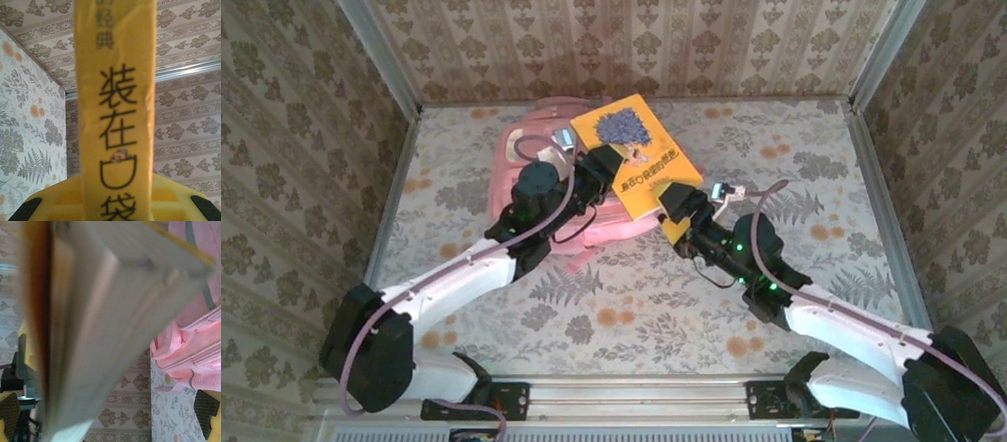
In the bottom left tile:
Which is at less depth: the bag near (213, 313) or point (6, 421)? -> point (6, 421)
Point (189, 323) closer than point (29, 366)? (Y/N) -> N
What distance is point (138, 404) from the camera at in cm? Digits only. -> 73
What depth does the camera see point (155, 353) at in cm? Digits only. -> 41
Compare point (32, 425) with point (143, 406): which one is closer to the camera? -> point (32, 425)
